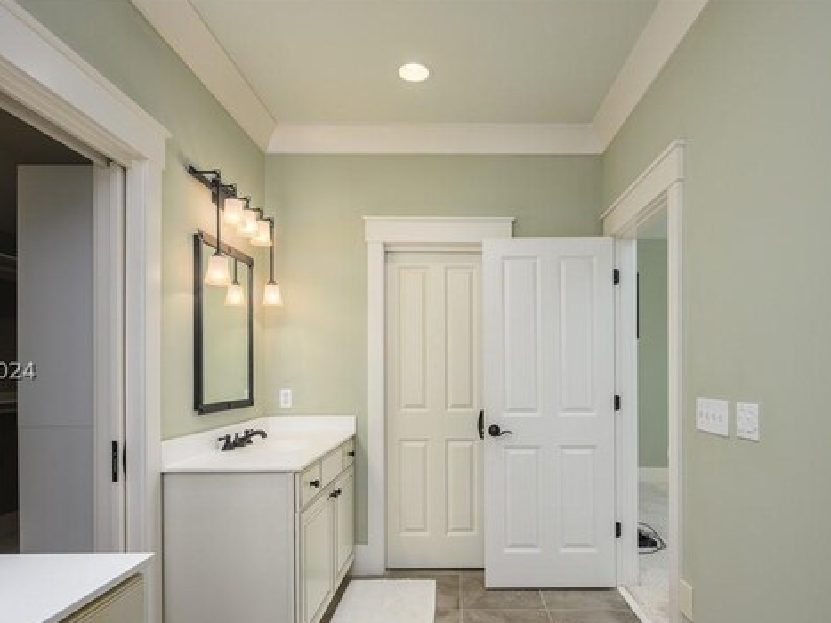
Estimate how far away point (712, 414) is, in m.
1.737
